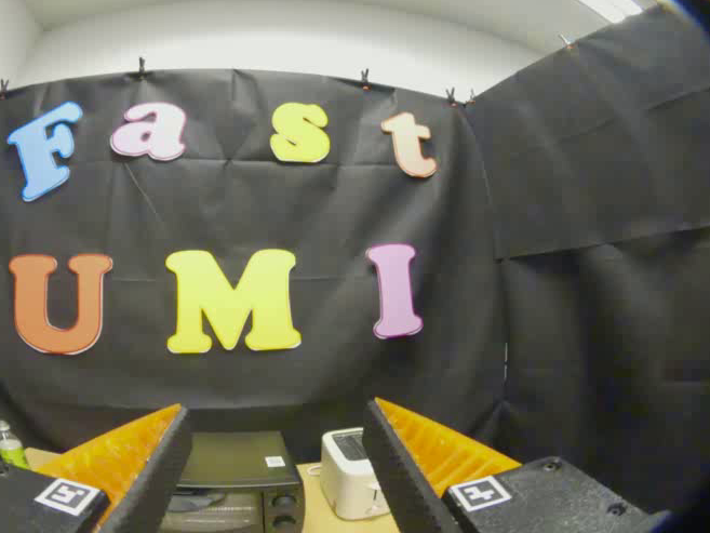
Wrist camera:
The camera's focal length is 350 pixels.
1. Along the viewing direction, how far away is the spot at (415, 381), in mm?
979 mm
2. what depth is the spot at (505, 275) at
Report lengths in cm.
112.2 cm
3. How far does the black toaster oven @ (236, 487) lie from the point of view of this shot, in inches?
15.7 in
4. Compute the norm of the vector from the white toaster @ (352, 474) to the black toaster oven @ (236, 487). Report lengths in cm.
20.2 cm
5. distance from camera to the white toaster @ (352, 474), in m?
0.498 m
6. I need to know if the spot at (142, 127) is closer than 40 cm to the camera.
No
